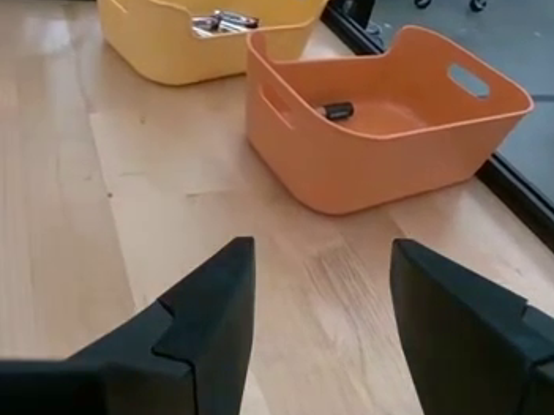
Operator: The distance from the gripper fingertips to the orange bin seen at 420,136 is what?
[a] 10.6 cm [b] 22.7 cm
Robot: b
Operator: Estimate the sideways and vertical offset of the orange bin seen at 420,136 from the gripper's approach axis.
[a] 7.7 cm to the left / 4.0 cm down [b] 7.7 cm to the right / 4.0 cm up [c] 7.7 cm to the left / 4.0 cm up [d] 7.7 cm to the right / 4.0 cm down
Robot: d
